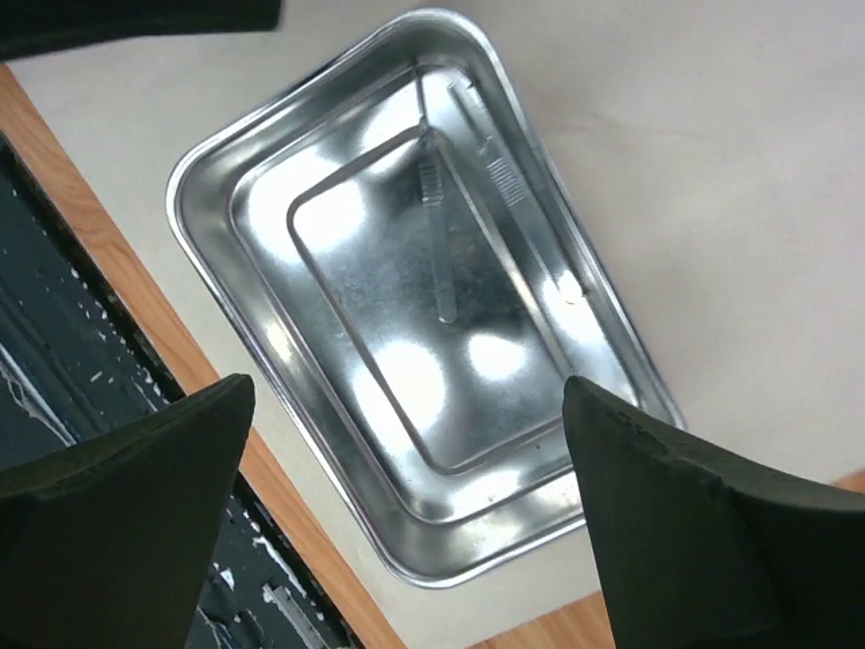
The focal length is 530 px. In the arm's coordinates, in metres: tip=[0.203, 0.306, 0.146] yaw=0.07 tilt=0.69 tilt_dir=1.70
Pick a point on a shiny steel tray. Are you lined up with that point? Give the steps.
Shiny steel tray: at (380, 226)
Going straight down, the gripper lands at: (428, 314)
Error right in the image: about -0.025 m
Error up in the image: about 0.046 m
Image right, in the arm's axes = (cos(yaw), sin(yaw)) = (cos(0.07), sin(0.07)) = (0.998, 0.070)
Image up, in the arm's axes = (-sin(yaw), cos(yaw)) = (-0.070, 0.998)
Move = error right * image right + error up * image up = -0.025 * (0.998, 0.070) + 0.046 * (-0.070, 0.998) = (-0.028, 0.044) m
Target = tip + move = (0.203, 0.306) + (-0.028, 0.044) = (0.175, 0.350) m
Distance to move = sqrt((-0.028)^2 + 0.044^2) = 0.052 m
Lined up (within 0.02 m)? 0.052 >= 0.02, so no
